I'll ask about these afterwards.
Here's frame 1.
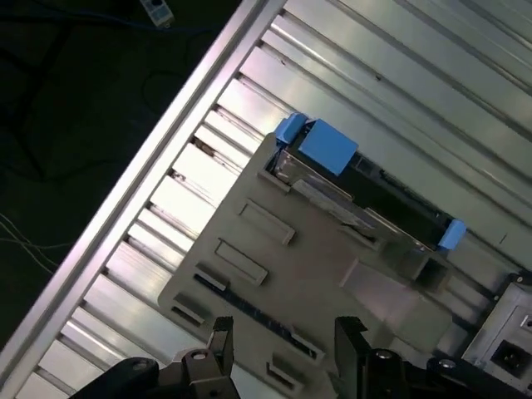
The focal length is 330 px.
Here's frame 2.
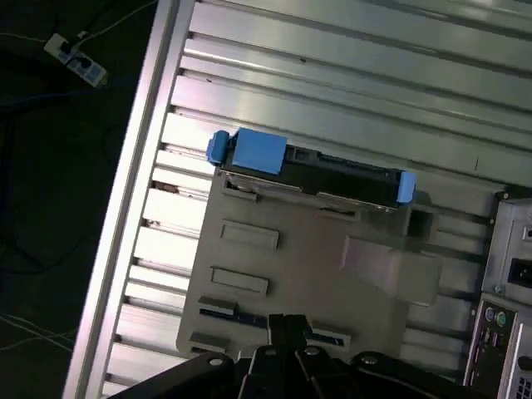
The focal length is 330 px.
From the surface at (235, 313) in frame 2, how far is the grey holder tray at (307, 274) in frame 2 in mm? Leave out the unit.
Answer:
79
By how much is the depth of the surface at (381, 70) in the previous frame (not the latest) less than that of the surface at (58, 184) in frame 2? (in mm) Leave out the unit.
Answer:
813
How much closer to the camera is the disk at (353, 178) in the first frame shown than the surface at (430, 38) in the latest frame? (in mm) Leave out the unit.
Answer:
161
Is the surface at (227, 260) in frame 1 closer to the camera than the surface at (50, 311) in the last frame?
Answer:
Yes.
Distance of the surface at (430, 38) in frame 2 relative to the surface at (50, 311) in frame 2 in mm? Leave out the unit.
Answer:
1350
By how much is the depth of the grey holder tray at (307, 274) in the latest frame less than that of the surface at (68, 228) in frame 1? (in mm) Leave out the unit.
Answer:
830
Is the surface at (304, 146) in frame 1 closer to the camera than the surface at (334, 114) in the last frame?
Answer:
Yes.
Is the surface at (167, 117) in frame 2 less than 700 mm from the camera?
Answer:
Yes.
